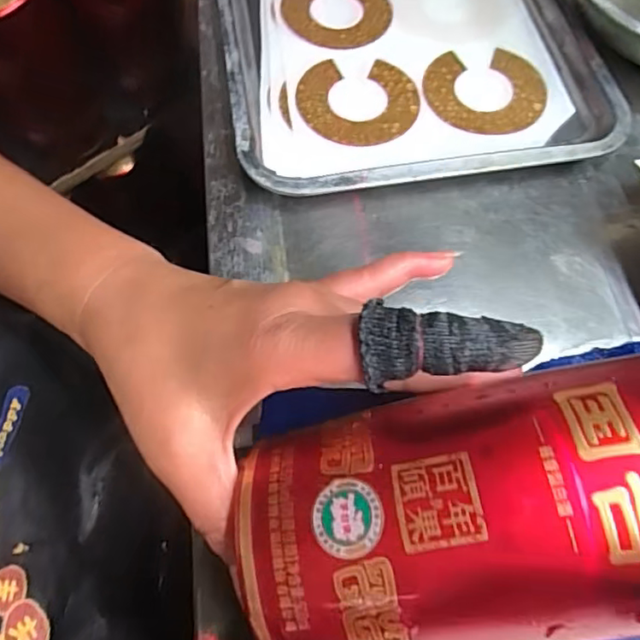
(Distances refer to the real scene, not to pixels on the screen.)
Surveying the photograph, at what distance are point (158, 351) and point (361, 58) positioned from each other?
29.0 cm

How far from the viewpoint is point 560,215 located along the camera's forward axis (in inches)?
13.98

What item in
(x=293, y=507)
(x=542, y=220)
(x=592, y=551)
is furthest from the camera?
(x=542, y=220)

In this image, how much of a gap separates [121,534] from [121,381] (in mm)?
138

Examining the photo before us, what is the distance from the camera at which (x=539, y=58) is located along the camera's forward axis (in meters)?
0.394

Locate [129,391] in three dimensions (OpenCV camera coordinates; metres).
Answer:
(-0.070, 0.025, 0.220)

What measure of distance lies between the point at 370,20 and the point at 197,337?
0.324m

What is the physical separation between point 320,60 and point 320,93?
0.034 metres

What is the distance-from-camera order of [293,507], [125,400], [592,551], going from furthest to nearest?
1. [125,400]
2. [293,507]
3. [592,551]

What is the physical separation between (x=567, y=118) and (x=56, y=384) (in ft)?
1.156

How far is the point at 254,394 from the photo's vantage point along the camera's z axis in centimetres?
20.4

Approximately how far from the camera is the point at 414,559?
0.181 meters

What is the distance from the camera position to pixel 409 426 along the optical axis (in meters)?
0.204

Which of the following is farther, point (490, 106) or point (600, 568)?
point (490, 106)

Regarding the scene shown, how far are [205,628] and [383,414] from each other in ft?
0.402

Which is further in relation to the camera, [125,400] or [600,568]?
[125,400]

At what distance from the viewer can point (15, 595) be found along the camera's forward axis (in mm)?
244

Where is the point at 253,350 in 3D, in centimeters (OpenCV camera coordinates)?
(-2.2, 0.9, 20.0)

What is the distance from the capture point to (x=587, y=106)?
0.379 meters

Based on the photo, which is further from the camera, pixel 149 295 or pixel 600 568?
pixel 149 295

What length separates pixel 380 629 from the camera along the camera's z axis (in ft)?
0.611

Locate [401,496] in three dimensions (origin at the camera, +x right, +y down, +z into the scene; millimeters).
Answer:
(25, 52, 185)

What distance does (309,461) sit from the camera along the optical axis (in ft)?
0.681
